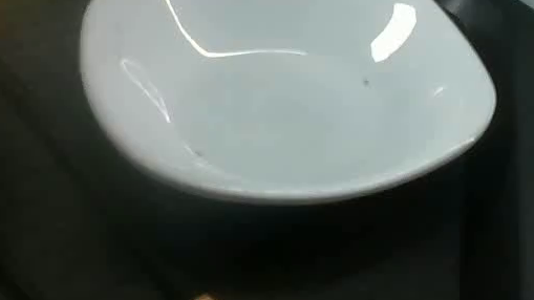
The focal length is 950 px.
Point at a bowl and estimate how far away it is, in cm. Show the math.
Position in the image: (291, 87)
Edge pixels: (89, 102), (477, 57)
Apparent size = √((477 − 89)² + (102 − 57)²) = 391 px
True size ≈ 12.5 cm
Depth = focal length × true size ÷ apparent size = 950 × 12.5 ÷ 391 = 30.4 cm
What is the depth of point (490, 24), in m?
0.366
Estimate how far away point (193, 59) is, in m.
0.331
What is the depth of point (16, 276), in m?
0.265
